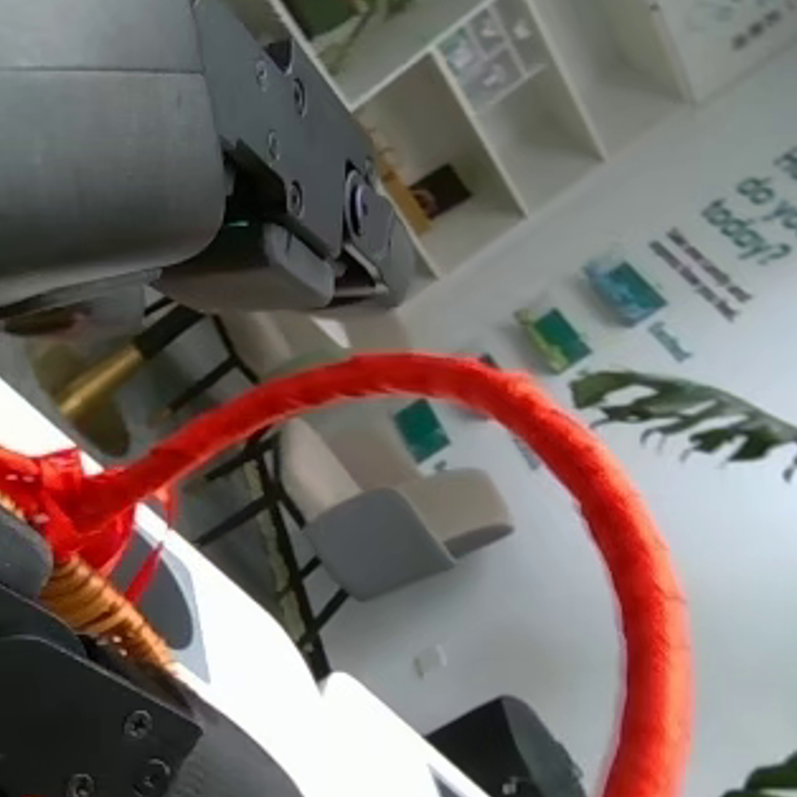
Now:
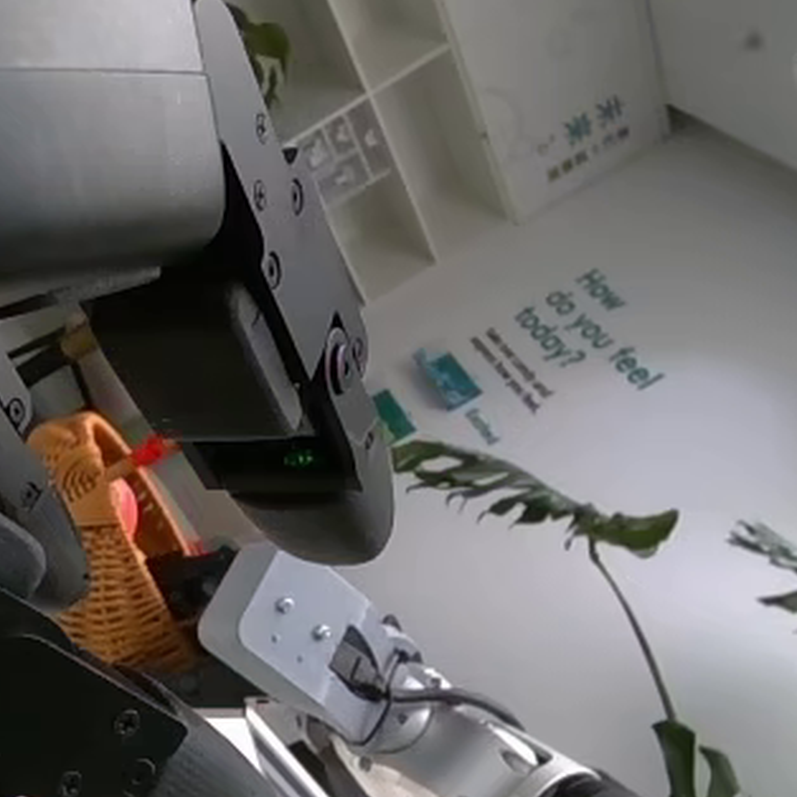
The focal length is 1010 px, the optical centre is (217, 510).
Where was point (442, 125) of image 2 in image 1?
[604, 3]
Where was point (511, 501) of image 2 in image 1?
[723, 434]
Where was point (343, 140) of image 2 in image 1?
[490, 36]
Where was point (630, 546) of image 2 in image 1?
out of view
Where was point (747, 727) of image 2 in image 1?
out of view
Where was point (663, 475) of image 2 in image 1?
out of view
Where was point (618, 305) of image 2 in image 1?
out of view
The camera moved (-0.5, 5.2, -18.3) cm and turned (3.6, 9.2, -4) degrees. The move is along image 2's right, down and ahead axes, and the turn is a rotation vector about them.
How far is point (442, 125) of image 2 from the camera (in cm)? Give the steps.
In image 1: (604, 3)
Lens distortion: small
Corrected for the turn = (604, 3) rotated by (-3.6, -9.2, 4) degrees = (449, 122)
Disparity in x = 449 - 442 = 7 px, too small to triangulate
Depth: about 425.1 cm
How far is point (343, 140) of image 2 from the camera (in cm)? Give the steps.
In image 1: (490, 36)
Lens distortion: small
Corrected for the turn = (490, 36) rotated by (-3.6, -9.2, 4) degrees = (345, 138)
Disparity in x = 345 - 343 = 2 px, too small to triangulate
Depth: about 417.0 cm
